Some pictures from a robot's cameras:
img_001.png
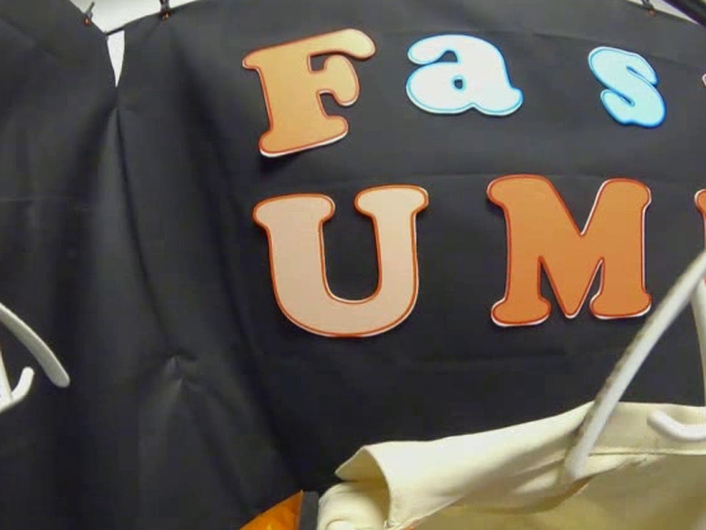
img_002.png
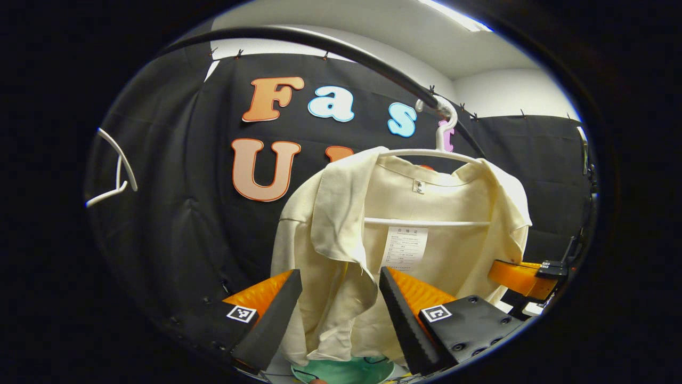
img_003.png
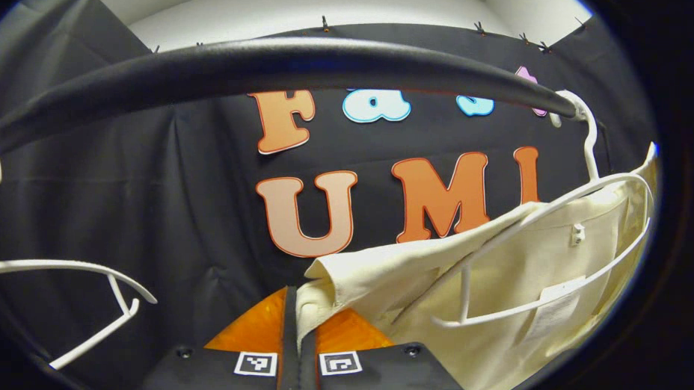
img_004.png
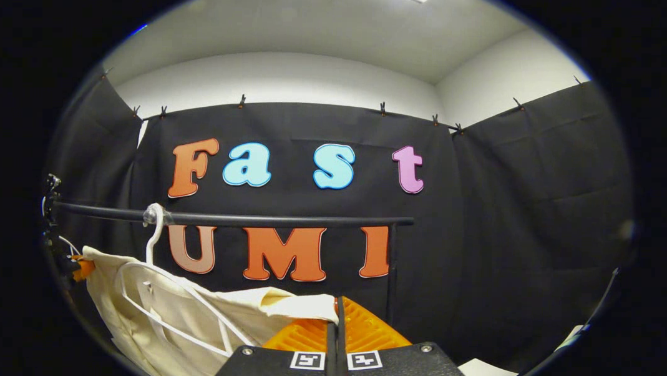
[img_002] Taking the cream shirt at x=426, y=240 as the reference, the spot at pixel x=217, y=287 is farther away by 486 mm.
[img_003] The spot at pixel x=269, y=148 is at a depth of 804 mm.
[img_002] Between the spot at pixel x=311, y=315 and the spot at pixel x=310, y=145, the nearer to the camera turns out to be the spot at pixel x=311, y=315.
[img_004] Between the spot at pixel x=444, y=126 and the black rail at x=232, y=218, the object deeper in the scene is the spot at pixel x=444, y=126.
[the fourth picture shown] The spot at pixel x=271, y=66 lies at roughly 1223 mm from the camera.
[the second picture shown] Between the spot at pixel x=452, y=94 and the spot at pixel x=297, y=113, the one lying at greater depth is the spot at pixel x=452, y=94.
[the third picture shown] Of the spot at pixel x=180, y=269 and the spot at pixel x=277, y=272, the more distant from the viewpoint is the spot at pixel x=277, y=272.
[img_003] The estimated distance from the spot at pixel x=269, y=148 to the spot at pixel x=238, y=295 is 673 mm.
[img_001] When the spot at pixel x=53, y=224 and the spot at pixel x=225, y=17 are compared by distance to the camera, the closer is the spot at pixel x=53, y=224.
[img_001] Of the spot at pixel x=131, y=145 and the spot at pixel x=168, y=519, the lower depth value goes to the spot at pixel x=168, y=519.
